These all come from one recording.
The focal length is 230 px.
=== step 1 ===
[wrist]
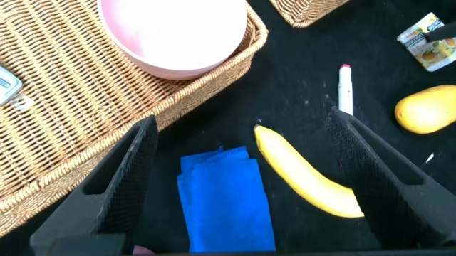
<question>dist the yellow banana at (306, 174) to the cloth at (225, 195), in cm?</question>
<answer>10.3 cm.</answer>
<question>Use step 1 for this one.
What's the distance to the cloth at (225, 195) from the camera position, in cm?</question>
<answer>23.6 cm.</answer>
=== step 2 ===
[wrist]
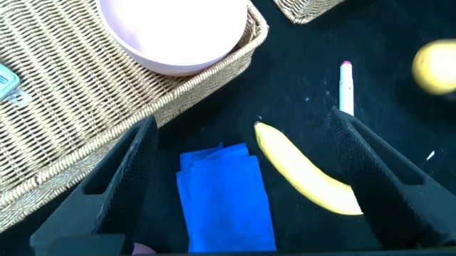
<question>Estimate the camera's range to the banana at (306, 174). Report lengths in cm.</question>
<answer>26.6 cm.</answer>
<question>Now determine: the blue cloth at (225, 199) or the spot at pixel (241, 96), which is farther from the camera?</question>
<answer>The spot at pixel (241, 96).</answer>
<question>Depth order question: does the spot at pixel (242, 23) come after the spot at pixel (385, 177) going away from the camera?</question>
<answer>Yes.</answer>
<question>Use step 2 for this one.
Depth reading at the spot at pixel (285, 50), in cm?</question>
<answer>33.9 cm.</answer>
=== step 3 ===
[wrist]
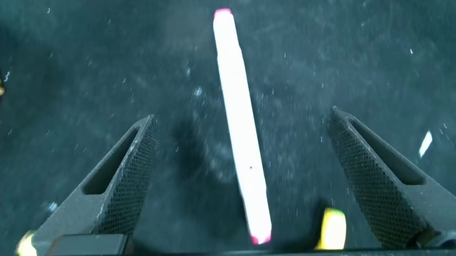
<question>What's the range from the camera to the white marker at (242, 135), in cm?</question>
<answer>14.9 cm.</answer>
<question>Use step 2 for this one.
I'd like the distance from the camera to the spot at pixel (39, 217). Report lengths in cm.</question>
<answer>23.2 cm.</answer>
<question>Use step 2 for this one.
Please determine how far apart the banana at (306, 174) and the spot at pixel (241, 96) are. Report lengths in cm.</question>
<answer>12.6 cm.</answer>
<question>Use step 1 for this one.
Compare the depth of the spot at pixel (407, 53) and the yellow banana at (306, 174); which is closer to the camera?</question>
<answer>The yellow banana at (306, 174).</answer>
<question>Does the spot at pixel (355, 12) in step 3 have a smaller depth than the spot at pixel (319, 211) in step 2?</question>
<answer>Yes.</answer>
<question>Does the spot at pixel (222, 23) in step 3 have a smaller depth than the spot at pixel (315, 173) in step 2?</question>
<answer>Yes.</answer>
